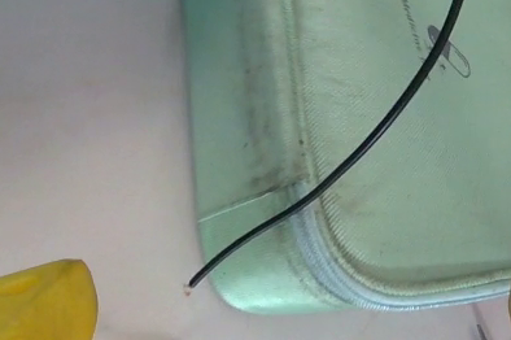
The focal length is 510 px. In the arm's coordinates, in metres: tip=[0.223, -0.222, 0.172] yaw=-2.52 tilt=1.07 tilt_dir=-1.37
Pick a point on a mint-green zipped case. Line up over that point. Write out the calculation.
Mint-green zipped case: at (397, 213)
Going straight down, the gripper lands at: (72, 328)
Offset right in the picture ≈ 0.101 m
Offset up in the picture ≈ 0.043 m
Picture right, in the arm's axes = (cos(yaw), sin(yaw)) = (cos(-2.52), sin(-2.52)) = (-0.813, -0.582)
Picture up, in the arm's axes = (-sin(yaw), cos(yaw)) = (0.582, -0.813)
Move = offset right × picture right + offset up × picture up = 0.101 × (-0.813, -0.582) + 0.043 × (0.582, -0.813) = (-0.057, -0.094) m
Target = tip + move = (0.223, -0.222) + (-0.057, -0.094) = (0.166, -0.316) m
Distance to move = √((-0.057)² + (-0.094)²) = 0.110 m
Already lined up (within 0.02 m)? 0.110 ≥ 0.02, so no
